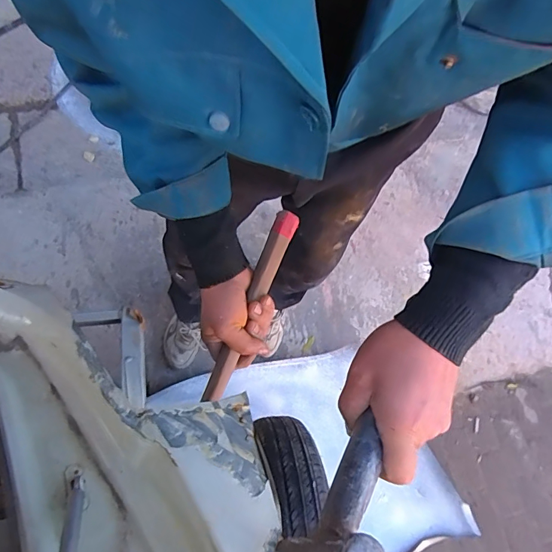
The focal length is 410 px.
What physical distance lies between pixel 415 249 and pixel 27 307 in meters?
1.281

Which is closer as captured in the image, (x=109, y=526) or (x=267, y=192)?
(x=109, y=526)

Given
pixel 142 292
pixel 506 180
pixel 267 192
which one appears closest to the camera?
pixel 506 180

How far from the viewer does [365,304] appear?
142.2 cm

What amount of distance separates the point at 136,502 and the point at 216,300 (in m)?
0.229

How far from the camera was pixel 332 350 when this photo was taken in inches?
52.34

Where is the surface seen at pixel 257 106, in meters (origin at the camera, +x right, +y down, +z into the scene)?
(-0.014, -0.116, 0.296)

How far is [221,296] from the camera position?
0.490 metres

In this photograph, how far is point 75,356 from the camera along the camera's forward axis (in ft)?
1.410

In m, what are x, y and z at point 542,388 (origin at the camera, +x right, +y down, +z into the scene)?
(0.939, 0.404, 1.507)

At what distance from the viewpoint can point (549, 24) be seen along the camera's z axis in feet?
0.785

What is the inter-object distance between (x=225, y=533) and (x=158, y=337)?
93.4 centimetres

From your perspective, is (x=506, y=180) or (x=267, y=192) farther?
(x=267, y=192)

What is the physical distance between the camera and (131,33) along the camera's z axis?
0.249 m

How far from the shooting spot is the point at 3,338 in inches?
18.91

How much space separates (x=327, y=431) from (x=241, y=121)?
113.1 cm

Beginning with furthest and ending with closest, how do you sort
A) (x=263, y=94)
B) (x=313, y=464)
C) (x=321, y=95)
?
(x=313, y=464) > (x=263, y=94) > (x=321, y=95)

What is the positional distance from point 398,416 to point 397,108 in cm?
25.2

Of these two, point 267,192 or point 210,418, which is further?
point 267,192

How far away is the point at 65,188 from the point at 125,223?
205 millimetres

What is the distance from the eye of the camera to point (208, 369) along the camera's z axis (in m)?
1.229

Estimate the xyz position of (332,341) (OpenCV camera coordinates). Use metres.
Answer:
(0.185, 0.220, 1.376)

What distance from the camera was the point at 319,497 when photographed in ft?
2.520
